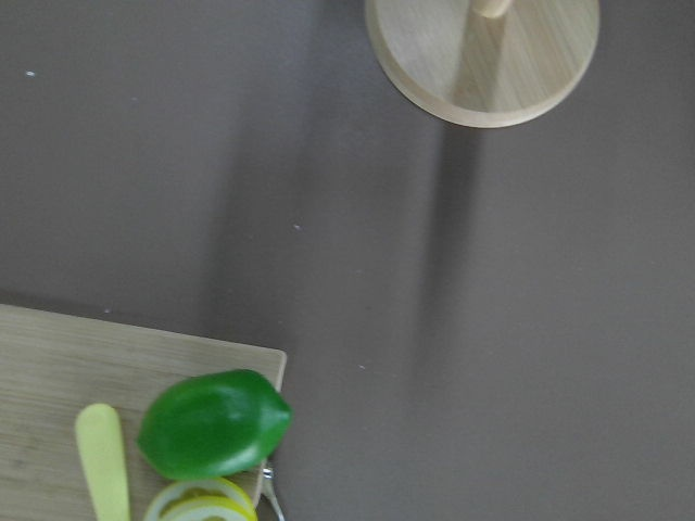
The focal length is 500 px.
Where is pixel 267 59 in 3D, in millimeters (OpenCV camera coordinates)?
(-50, -123, 308)

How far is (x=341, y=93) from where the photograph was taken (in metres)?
0.310

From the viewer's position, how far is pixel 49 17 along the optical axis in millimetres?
300

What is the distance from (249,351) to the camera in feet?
0.909

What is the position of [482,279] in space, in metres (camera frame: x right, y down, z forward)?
(0.081, 0.013, 0.306)

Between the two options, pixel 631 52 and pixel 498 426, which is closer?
pixel 498 426

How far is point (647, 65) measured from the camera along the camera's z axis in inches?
12.91

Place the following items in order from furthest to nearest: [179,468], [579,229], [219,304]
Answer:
[579,229], [219,304], [179,468]

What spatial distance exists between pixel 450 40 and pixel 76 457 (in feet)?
1.040

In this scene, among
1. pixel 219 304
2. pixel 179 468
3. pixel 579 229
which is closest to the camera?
pixel 179 468

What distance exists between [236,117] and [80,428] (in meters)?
0.191

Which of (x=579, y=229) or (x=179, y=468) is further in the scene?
(x=579, y=229)

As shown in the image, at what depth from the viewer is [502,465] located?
0.973 feet

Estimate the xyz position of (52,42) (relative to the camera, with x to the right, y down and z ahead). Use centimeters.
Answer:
(-17.7, -12.9, 29.9)

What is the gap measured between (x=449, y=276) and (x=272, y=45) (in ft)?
0.587

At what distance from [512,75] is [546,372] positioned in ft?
0.601

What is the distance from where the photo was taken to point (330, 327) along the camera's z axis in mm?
296

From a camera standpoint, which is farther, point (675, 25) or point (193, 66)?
point (675, 25)

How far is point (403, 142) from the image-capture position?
31.0 cm

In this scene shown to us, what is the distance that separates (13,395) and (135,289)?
80 millimetres

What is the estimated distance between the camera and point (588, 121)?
1.052ft

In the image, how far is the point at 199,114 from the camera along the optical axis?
302 mm

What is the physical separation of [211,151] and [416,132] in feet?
0.412
